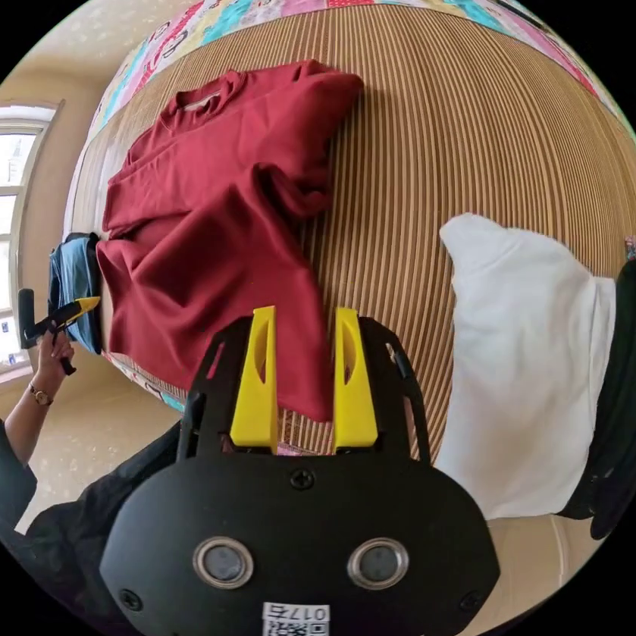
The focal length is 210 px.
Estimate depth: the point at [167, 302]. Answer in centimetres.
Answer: Approximately 22.7 centimetres
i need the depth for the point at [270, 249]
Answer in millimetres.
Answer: Approximately 191 millimetres
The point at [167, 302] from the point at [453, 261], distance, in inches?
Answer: Approximately 12.2 inches
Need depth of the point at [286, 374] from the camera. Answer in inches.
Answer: Approximately 8.2 inches
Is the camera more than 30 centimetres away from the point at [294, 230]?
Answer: No
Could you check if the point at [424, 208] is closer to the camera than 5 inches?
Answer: No
